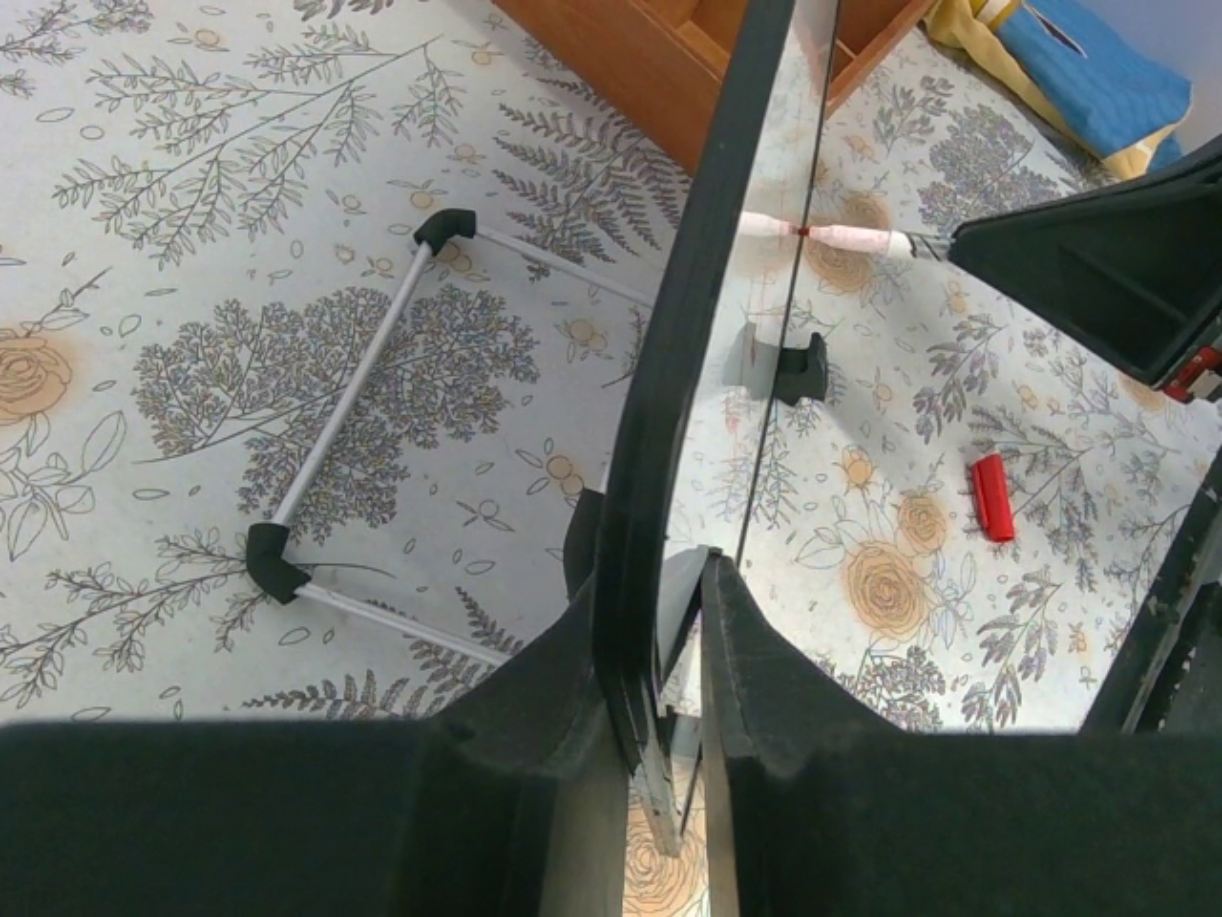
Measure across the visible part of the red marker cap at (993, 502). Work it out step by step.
Real size ~ 3.9 cm
Opposite edges: (985, 458), (1001, 540)
Apparent size = sqrt((1001 - 985)**2 + (540 - 458)**2) = 84 px
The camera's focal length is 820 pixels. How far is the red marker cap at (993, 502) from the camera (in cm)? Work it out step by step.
Depth = focal length * real size / apparent size = 820 * 3.9 / 84 = 38.1 cm
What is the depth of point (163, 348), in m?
0.254
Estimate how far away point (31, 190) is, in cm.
25.5
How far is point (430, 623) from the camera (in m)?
0.257
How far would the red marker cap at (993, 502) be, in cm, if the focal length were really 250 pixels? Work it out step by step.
Depth = focal length * real size / apparent size = 250 * 3.9 / 84 = 11.6 cm
